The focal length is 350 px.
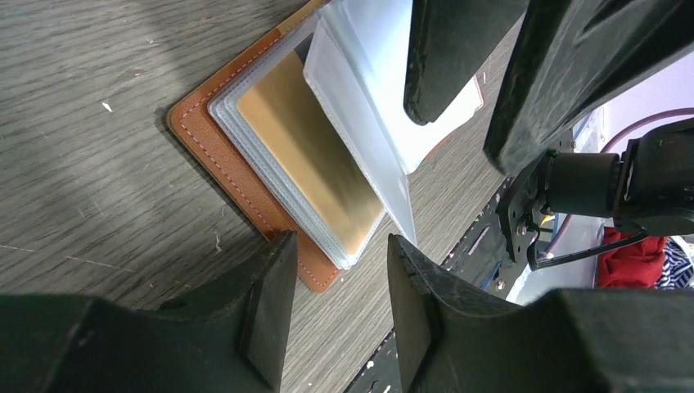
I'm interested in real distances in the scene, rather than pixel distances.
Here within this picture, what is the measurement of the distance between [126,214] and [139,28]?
0.190 ft

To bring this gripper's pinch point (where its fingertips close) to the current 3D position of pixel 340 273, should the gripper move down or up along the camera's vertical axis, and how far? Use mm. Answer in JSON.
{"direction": "down", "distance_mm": 21}

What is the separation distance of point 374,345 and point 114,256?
148 millimetres

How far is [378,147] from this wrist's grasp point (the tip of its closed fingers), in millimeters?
44

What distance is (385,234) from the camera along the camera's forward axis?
0.204 m

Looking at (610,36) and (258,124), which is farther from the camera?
(258,124)

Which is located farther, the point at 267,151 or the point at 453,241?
the point at 453,241

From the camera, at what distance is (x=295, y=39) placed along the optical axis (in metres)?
0.134

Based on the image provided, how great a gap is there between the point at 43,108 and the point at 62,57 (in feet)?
0.049

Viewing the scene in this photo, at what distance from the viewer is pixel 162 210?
0.387ft

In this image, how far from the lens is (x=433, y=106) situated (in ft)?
0.421

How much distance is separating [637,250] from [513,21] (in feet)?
2.320

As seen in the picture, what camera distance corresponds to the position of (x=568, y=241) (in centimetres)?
48.5

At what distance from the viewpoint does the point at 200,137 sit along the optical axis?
4.64 inches

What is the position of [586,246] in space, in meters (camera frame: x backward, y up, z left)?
(-0.568, -0.077, -0.389)

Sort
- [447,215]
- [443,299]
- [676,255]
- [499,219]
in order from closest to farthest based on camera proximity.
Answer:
1. [443,299]
2. [447,215]
3. [499,219]
4. [676,255]

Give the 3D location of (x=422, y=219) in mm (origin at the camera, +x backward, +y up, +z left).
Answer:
(-230, -13, -49)

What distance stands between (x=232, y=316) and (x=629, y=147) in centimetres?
39.1

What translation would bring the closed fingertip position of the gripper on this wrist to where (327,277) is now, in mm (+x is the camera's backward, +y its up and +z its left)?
(-19, -20, 7)

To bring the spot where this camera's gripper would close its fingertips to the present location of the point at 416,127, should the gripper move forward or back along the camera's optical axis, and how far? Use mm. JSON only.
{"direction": "forward", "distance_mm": 39}

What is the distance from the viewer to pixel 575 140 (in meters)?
0.454

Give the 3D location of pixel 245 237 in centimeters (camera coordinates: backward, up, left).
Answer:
(-14.0, -1.5, 4.0)

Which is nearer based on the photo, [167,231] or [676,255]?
[167,231]

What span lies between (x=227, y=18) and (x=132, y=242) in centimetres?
8.4

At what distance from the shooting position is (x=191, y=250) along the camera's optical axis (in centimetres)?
12.6

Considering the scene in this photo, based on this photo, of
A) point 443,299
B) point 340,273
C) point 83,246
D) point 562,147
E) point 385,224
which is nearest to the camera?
point 443,299

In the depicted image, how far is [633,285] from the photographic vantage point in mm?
618
